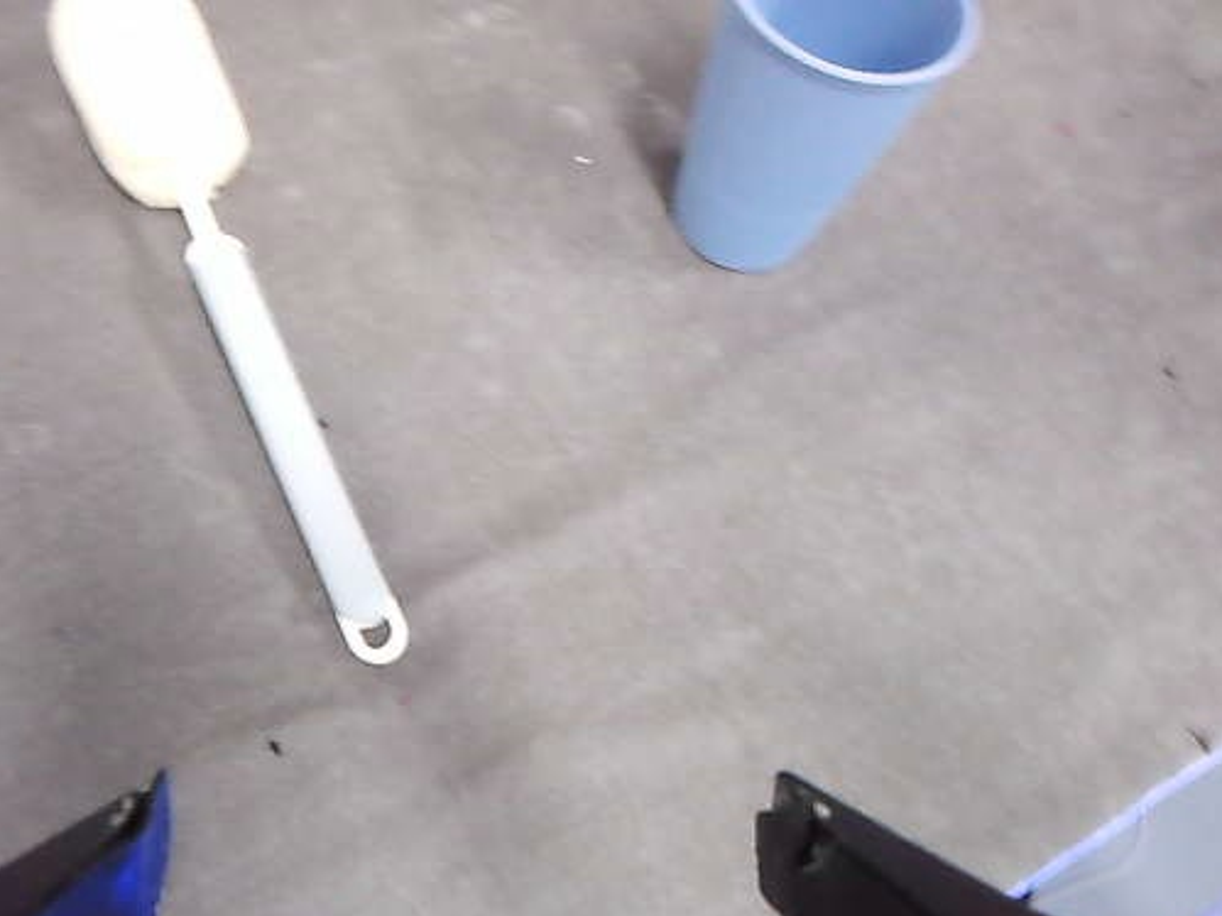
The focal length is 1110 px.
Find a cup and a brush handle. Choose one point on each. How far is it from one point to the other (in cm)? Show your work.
Cup: at (811, 84), depth ≈ 35.7 cm
Brush handle: at (366, 606), depth ≈ 36.1 cm
Difference across the image ≈ 21.9 cm
Depth difference = 36.1 − 35.7 = 0.4 cm
Total distance = √(difference across the image² + depth difference²) = √(21.9² + 0.4²) = 21.9 cm
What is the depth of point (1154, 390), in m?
0.455
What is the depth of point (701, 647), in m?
0.379
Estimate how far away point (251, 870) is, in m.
0.329
